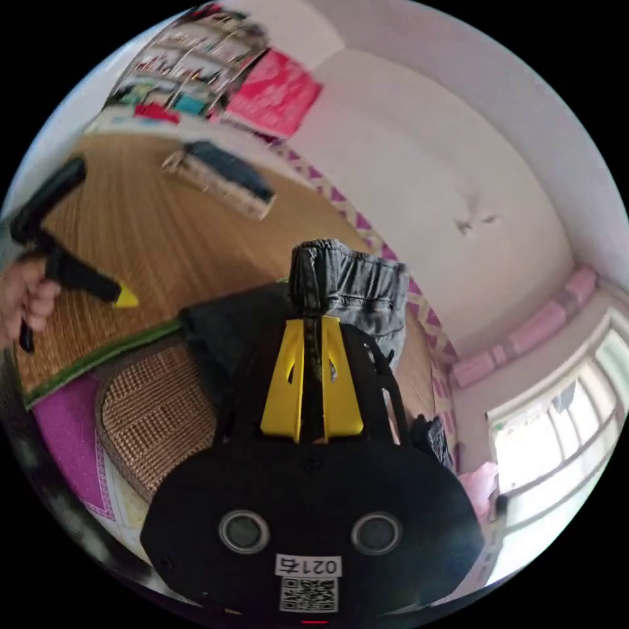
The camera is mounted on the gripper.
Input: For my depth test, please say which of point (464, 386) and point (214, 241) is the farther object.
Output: Point (464, 386).
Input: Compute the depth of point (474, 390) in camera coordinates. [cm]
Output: 130 cm.
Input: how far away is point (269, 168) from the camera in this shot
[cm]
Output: 115 cm.
